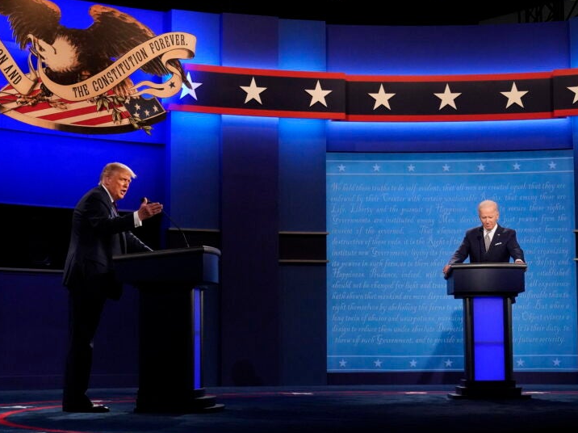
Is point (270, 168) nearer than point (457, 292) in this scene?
No

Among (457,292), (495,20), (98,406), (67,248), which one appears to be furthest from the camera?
(495,20)

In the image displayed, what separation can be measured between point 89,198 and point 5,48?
3.05 m

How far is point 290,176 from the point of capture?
8.77m

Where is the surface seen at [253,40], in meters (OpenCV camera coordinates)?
(-0.36, -1.80, 8.81)

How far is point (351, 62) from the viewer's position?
29.8 ft

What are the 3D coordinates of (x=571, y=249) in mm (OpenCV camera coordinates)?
(2848, 330, 8683)

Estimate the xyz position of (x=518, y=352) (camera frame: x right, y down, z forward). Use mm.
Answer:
(2321, 1374, 8685)

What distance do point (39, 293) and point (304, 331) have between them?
102 inches

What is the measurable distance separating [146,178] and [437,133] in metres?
3.05

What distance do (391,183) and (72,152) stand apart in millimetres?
3227

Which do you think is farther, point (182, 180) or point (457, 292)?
point (182, 180)

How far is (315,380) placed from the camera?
339 inches

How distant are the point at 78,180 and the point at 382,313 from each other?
330 centimetres

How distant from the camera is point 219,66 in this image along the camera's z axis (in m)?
8.61

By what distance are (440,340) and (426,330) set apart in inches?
6.8

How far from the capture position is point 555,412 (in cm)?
496

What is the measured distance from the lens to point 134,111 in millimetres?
8393

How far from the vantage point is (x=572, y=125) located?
875 cm

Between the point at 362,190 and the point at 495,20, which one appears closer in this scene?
the point at 362,190

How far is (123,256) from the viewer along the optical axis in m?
5.21

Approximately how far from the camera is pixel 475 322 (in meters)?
6.45

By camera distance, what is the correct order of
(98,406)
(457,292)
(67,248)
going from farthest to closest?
(67,248) > (457,292) > (98,406)
